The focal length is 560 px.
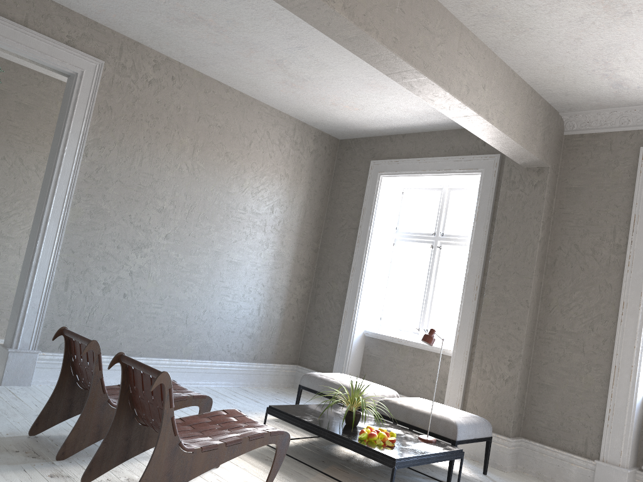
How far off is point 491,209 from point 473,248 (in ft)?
1.45

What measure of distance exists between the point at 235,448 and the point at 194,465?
26 centimetres

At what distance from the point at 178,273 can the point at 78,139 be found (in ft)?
5.37

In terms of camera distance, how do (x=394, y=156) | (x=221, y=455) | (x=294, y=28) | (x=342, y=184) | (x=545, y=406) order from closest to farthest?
(x=221, y=455)
(x=294, y=28)
(x=545, y=406)
(x=394, y=156)
(x=342, y=184)

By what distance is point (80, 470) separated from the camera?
3180mm

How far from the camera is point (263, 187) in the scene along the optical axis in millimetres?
6567

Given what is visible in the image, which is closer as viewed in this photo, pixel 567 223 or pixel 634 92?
pixel 634 92

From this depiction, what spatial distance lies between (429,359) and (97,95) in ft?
14.0

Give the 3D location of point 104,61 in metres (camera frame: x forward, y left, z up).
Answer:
(5.12, 2.22, 1.65)

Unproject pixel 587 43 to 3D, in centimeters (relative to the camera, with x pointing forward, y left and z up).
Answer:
(392, -171, 139)

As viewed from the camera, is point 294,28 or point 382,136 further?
point 382,136

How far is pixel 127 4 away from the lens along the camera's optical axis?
463cm

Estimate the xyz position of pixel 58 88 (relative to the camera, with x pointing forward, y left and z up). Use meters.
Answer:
(7.06, 3.64, 1.93)

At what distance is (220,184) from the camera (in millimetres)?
6135

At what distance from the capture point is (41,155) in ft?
22.8

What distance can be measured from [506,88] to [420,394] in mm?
3352

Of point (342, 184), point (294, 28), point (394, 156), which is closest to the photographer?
point (294, 28)

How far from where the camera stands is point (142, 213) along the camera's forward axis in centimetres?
551

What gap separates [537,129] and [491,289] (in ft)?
5.00

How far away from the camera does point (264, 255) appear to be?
664 cm

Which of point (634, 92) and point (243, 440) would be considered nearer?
point (243, 440)

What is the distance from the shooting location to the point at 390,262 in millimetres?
6941

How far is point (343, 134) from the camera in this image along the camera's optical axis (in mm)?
7182
